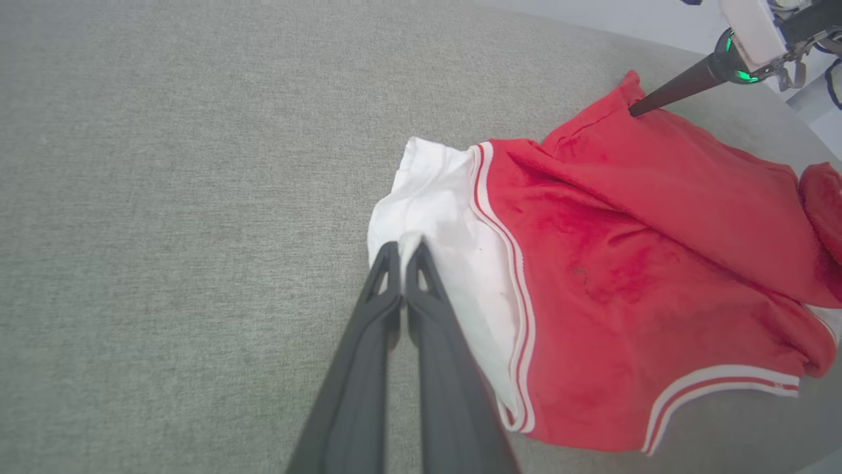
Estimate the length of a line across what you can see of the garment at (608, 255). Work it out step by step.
Real span ≈ 22.7 cm
Edge pixels: (568, 122), (663, 434)
Span in pixels = √((663 − 568)² + (434 − 122)²) = 326 px
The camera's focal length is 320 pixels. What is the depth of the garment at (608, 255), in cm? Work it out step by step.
Distance = focal length × real span / span in pixels = 320 × 22.7 / 326 = 22.3 cm
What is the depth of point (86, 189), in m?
0.167
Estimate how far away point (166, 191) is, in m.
0.175
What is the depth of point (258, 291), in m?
0.163
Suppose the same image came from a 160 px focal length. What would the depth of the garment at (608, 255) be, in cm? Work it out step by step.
Distance = focal length × real span / span in pixels = 160 × 22.7 / 326 = 11.1 cm
